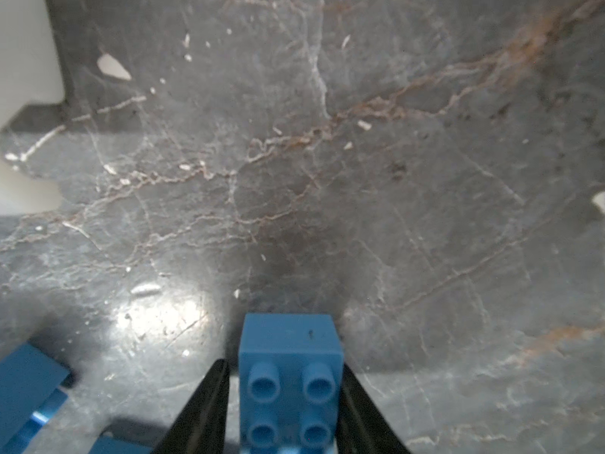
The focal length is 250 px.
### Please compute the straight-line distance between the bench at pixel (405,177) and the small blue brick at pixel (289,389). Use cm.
7.2

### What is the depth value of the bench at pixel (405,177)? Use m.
0.085

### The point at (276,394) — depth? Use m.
0.073

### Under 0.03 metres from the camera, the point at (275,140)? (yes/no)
no

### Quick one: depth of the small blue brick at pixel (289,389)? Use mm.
77

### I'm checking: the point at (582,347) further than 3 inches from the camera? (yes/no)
yes

